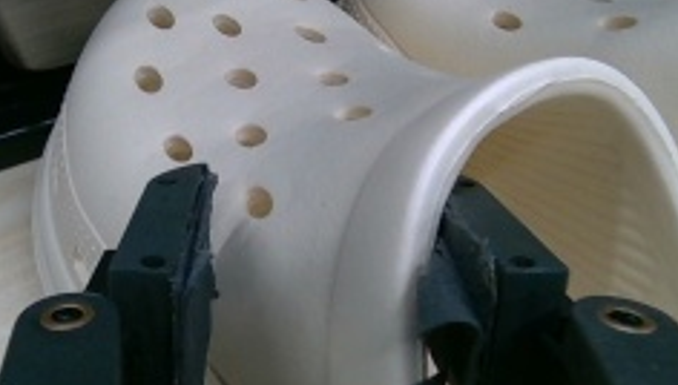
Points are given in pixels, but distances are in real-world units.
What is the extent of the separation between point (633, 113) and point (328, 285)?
5.1 centimetres

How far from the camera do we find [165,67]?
137 mm

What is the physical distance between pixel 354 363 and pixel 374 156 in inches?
1.19

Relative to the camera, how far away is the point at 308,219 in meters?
0.092

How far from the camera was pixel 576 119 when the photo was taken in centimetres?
10.4

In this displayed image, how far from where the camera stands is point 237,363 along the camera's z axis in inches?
3.76

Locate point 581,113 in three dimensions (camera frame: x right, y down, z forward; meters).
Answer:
(0.038, -0.013, 0.104)

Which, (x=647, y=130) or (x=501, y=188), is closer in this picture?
(x=647, y=130)

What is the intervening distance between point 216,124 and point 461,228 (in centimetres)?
5.6

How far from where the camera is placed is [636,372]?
0.064 m

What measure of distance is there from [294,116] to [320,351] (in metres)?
0.048

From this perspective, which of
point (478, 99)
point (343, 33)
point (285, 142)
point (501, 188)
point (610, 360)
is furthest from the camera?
point (343, 33)

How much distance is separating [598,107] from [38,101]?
0.571ft

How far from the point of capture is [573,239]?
12.1cm

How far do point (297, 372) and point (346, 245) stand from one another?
1.9 centimetres

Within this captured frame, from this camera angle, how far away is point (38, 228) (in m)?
0.153

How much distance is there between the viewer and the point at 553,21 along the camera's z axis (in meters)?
0.171

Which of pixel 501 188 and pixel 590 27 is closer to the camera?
pixel 501 188

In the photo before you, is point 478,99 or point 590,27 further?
point 590,27

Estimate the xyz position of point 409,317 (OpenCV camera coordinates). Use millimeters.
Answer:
(9, 16, 80)

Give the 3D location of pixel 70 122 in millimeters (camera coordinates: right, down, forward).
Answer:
(-60, -16, 133)

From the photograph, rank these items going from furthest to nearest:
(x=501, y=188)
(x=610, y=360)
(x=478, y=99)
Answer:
(x=501, y=188) > (x=478, y=99) > (x=610, y=360)

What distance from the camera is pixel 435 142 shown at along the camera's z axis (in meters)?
0.086
